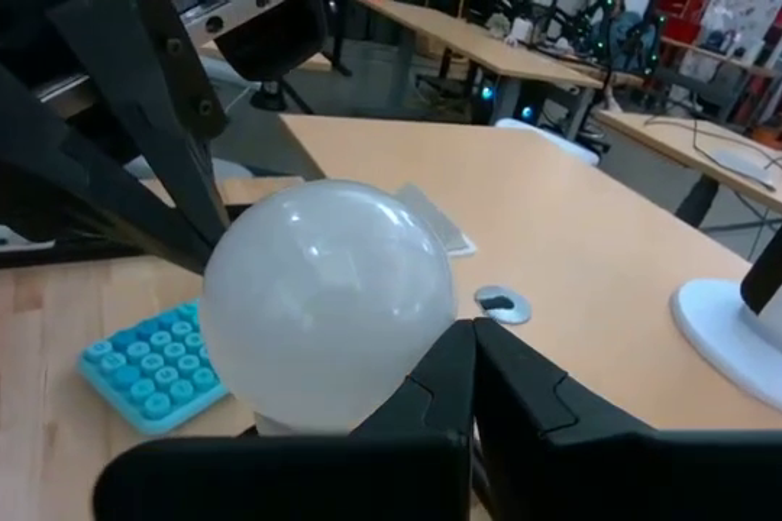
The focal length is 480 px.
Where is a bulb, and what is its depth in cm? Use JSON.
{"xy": [329, 303], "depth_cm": 10.8}
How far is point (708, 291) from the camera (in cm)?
76.8
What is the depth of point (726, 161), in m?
1.492
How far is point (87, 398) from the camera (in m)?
0.374
